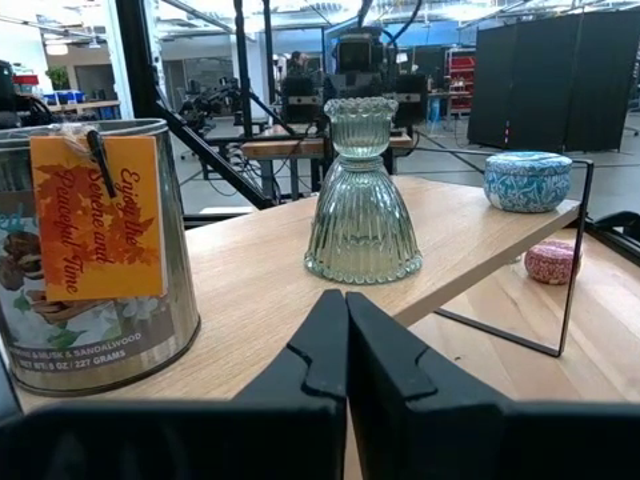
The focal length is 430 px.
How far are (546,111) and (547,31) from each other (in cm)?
78.1

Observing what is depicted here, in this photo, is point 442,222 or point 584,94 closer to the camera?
point 442,222

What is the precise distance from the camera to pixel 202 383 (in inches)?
6.23

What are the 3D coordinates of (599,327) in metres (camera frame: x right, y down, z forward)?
(0.288, 0.090, 0.453)

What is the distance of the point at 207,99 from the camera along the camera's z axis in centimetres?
217.6

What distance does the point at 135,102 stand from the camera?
0.714 m

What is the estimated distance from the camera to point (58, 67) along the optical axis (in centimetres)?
375.0

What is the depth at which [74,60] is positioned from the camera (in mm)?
3778

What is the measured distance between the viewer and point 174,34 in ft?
12.006

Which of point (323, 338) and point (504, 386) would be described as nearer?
point (323, 338)

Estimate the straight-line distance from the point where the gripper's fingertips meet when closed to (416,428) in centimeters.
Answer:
5.3

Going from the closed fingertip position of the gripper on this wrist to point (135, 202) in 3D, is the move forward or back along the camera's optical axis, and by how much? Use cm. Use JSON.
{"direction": "forward", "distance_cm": 1.9}

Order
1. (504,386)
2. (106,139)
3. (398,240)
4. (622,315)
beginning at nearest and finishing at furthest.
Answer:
(106,139)
(398,240)
(504,386)
(622,315)

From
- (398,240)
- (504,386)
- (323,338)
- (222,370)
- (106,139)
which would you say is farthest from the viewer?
(504,386)

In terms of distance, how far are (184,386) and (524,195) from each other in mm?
283

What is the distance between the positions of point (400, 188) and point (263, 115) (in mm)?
2053

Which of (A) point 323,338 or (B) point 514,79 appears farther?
(B) point 514,79

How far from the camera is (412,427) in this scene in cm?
5.8

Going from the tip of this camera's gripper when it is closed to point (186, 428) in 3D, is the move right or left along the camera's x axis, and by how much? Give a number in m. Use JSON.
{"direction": "left", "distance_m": 0.018}

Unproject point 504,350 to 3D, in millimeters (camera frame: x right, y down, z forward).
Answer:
(178, 106, 423)

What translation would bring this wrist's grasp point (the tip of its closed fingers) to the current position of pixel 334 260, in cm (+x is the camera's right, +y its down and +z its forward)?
(0.0, -0.7, 13.1)

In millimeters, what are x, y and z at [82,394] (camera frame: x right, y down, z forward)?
(-84, 55, 150)

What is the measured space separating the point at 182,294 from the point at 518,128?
5.164m

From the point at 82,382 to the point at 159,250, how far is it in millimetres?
60

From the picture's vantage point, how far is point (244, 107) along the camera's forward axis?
229.6 cm

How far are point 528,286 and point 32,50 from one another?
448.2 centimetres

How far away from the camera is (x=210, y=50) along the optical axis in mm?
3713
